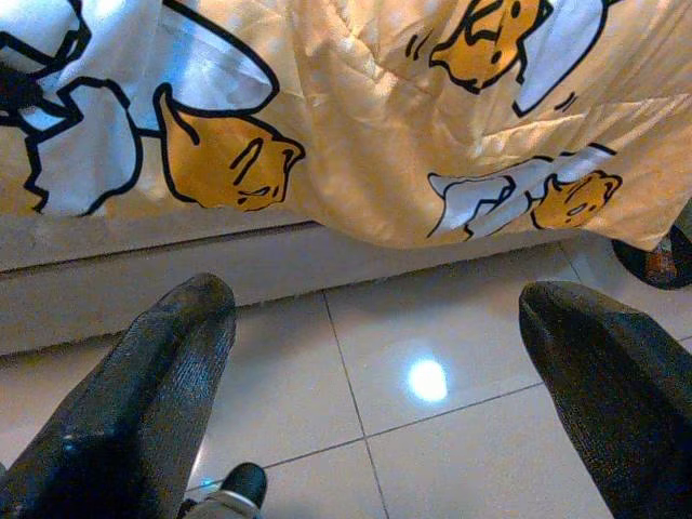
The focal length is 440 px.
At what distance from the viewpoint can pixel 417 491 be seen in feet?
2.24

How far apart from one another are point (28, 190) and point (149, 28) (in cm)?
16.9

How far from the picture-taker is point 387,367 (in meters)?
0.76

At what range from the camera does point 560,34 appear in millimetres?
377

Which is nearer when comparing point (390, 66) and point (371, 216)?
point (390, 66)

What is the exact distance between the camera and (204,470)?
0.64 metres

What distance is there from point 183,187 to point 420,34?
0.785ft

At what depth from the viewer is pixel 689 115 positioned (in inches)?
20.49

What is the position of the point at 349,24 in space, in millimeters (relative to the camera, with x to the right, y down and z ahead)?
(3, -169, 318)

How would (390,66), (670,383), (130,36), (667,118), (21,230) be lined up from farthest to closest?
(667,118) → (21,230) → (390,66) → (130,36) → (670,383)

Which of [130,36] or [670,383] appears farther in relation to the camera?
[130,36]

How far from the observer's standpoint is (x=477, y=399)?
0.76 metres

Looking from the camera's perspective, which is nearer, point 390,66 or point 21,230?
point 390,66

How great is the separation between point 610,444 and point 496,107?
376mm

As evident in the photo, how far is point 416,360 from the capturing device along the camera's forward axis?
774 mm

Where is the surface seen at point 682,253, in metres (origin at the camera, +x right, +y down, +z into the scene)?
(0.665, -0.004, 0.860)

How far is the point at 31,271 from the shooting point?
49.5 cm

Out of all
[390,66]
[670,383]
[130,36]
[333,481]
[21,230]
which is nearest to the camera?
[670,383]

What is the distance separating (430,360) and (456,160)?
0.44 metres

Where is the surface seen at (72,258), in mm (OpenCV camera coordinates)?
(-307, 4, 491)

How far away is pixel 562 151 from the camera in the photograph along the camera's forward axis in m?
0.50

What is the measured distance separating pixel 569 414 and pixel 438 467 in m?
0.70

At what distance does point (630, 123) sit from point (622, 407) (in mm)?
551
